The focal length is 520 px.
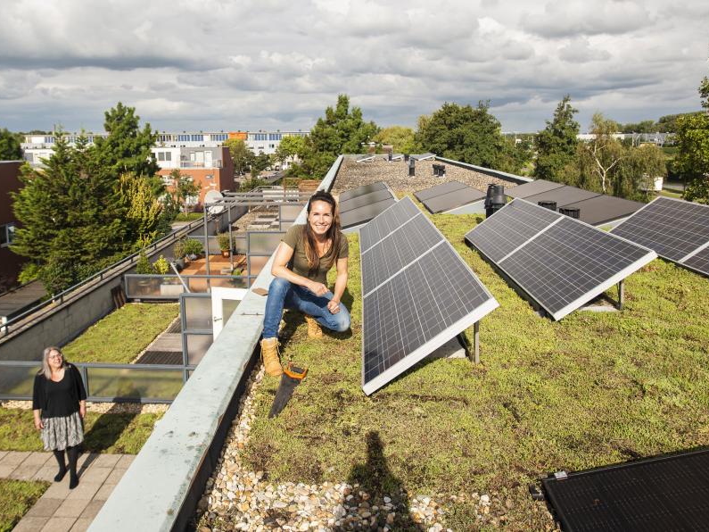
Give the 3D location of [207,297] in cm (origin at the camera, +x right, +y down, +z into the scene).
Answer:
(-390, 84, 1352)

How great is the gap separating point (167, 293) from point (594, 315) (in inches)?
923

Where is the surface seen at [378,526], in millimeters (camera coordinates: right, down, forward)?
(175, 1946, 3904)

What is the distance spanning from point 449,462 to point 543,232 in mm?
7280

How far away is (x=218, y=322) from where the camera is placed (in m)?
11.1

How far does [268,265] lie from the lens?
31.5 feet

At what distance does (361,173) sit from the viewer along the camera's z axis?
1552 inches

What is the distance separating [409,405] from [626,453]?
2001mm

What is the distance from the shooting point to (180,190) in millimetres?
73615

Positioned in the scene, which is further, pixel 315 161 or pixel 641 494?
pixel 315 161

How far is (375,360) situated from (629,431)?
2505mm

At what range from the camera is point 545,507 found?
13.4ft

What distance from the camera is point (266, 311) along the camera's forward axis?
19.8 ft

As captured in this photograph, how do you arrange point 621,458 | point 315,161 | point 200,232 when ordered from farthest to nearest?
1. point 315,161
2. point 200,232
3. point 621,458

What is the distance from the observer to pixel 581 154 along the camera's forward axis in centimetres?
6471

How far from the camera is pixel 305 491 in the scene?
14.1 feet

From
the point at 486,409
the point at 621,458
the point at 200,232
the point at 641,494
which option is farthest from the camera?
the point at 200,232

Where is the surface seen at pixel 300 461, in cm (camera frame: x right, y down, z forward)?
(-49, 176, 467)

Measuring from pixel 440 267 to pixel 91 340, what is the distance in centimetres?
2014

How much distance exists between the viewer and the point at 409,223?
10.8 metres

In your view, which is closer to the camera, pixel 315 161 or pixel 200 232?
pixel 200 232

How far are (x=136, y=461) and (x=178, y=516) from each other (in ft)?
2.54

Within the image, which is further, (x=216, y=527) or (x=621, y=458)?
(x=621, y=458)
